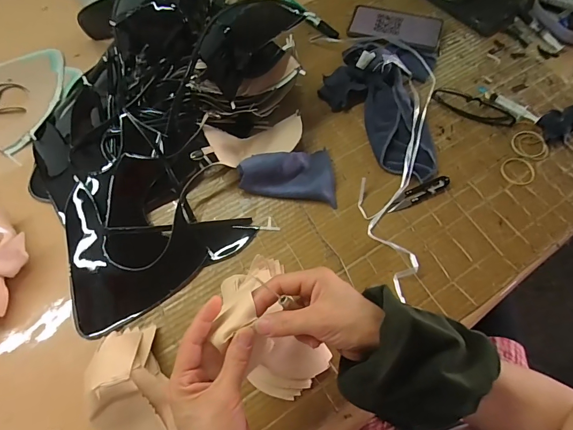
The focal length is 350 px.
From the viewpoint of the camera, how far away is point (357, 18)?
2.185ft

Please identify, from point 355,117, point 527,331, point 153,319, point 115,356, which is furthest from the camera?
point 527,331

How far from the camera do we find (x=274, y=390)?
425 millimetres

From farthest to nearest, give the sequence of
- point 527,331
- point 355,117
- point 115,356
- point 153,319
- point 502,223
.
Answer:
1. point 527,331
2. point 355,117
3. point 502,223
4. point 153,319
5. point 115,356

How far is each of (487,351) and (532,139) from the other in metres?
0.408

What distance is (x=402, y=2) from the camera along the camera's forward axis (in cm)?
69.1

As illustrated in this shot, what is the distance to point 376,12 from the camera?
2.195 feet

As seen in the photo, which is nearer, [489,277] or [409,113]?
[489,277]

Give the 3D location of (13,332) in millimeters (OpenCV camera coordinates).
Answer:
(-354, 152, 459)

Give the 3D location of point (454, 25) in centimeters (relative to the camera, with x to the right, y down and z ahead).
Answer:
(31.5, -35.4, 66.3)

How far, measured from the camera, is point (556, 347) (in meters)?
1.190

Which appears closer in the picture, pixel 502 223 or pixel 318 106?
pixel 502 223

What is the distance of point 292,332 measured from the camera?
0.303 m

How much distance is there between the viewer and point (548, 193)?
20.95 inches

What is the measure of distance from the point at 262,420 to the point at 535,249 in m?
0.429

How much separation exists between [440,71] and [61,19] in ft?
2.370

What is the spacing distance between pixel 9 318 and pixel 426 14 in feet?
2.771

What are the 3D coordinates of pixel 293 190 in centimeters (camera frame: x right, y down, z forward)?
(1.0, -3.6, 52.0)

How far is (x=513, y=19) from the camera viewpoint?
670 millimetres

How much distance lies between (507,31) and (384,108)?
31.9 cm

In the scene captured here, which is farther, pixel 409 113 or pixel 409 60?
pixel 409 60

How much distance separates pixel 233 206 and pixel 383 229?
222 mm

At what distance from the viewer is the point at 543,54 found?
0.646 meters
